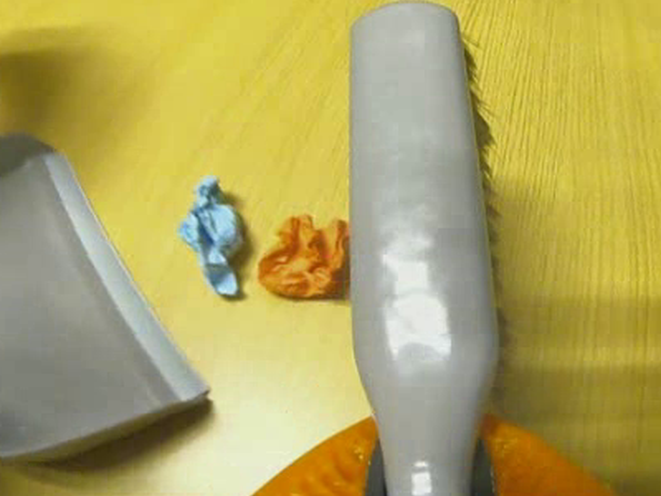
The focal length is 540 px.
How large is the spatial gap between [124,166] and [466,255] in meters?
0.215

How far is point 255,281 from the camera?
0.770ft

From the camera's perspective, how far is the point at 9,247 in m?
0.257

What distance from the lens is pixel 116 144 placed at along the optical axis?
0.284 metres

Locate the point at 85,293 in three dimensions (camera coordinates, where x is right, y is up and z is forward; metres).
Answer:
(-0.118, -0.024, 0.241)

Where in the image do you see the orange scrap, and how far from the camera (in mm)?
[303,258], 218 mm

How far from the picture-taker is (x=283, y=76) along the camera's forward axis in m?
0.302

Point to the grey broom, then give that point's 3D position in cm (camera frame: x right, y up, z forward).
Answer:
[420,222], at (2.1, 0.7, 12.3)

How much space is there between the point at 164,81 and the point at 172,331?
179 mm

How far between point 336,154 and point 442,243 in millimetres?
157

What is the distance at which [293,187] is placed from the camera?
257mm

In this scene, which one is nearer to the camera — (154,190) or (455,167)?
(455,167)

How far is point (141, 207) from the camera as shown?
258 mm

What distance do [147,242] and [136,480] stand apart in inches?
4.79

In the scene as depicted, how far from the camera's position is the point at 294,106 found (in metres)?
0.287

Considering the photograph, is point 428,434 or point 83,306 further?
point 83,306

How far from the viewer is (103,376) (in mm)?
219

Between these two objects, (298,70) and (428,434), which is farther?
(298,70)

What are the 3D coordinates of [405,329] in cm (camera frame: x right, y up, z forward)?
(1.6, -2.0, 11.4)
